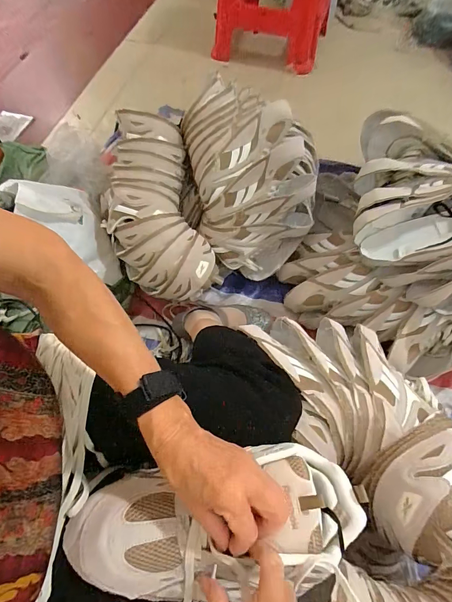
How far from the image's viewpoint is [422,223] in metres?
0.69

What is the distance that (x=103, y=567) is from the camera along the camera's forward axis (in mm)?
268

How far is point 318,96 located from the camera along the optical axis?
4.059 ft

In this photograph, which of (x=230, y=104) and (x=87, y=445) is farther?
(x=230, y=104)

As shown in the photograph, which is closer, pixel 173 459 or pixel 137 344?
pixel 173 459

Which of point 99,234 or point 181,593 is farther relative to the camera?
point 99,234

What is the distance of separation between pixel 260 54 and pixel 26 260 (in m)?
1.29

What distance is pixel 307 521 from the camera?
0.947 ft

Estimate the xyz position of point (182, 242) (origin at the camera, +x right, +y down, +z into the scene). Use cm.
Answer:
(-8.8, -11.2, 66.8)

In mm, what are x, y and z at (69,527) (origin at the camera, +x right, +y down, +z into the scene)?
(-154, 223, 310)

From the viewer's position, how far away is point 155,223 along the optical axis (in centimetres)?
65.9

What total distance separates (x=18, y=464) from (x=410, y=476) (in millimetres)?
389

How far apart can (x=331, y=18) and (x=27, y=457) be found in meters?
1.95

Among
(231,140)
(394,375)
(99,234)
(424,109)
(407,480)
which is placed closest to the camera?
(407,480)

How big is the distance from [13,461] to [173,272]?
17.58 inches

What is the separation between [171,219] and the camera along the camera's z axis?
2.228ft

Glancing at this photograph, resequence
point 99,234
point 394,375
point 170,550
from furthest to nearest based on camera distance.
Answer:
point 99,234 > point 394,375 > point 170,550

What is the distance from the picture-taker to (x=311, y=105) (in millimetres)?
1226

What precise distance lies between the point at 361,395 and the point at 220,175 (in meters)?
0.47

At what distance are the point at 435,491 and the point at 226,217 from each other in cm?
54.4

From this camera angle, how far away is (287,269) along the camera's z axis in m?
0.77

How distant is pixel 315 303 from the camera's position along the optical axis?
0.73 metres

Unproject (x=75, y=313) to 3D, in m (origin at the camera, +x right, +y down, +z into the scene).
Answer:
(-0.129, 0.012, 0.278)
